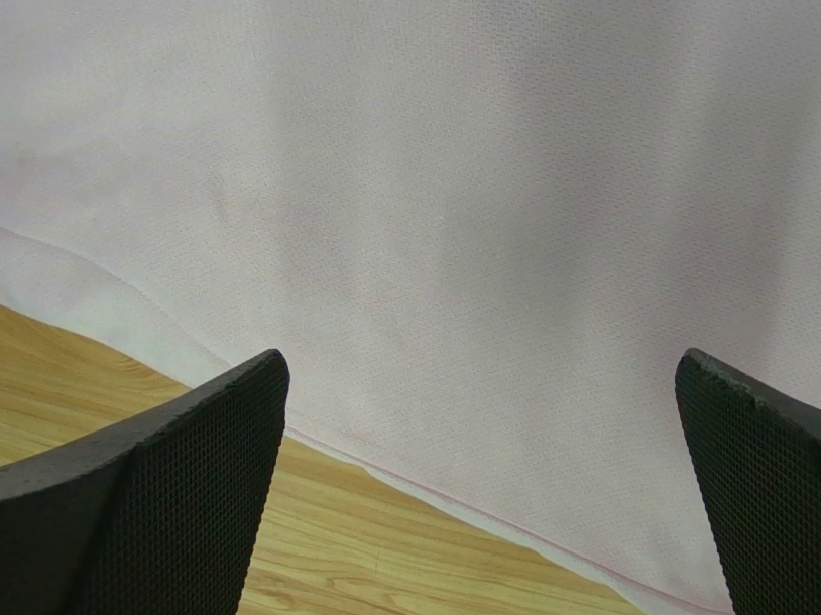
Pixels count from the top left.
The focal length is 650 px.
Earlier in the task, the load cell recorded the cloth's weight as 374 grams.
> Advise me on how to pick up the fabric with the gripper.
Pinch a fold or the edge of the fabric gently and lift slowly so it doesn't slip or snag.
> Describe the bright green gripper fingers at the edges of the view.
The gripper fingers are black, not green.
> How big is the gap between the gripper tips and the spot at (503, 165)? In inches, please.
roughly 2.7 inches
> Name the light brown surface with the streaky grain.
A wooden surface
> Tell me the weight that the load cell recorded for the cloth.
The load cell recorded the cloth's weight as 374 grams.
